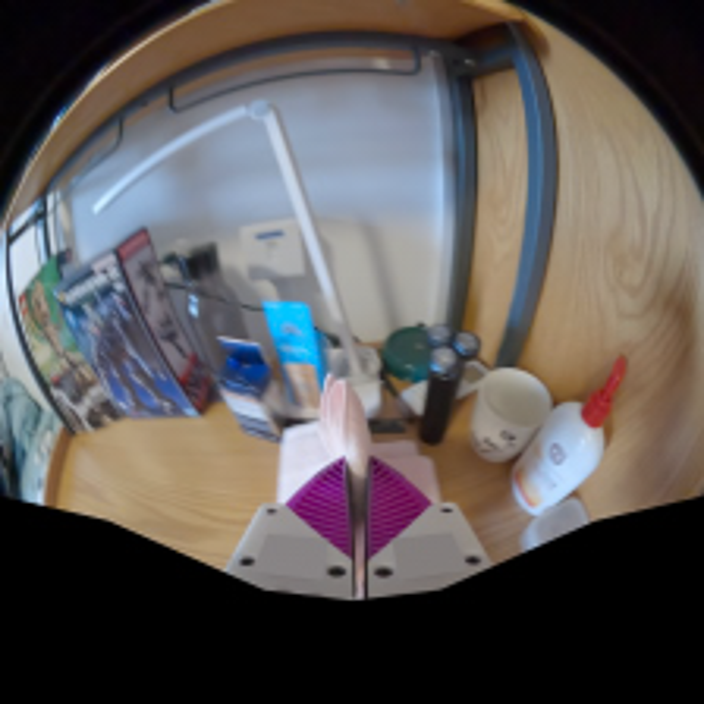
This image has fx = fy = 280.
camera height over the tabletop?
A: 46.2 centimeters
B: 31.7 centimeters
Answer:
B
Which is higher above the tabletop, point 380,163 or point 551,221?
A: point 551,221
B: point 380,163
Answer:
B
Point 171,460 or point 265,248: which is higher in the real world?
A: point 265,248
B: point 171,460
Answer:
A
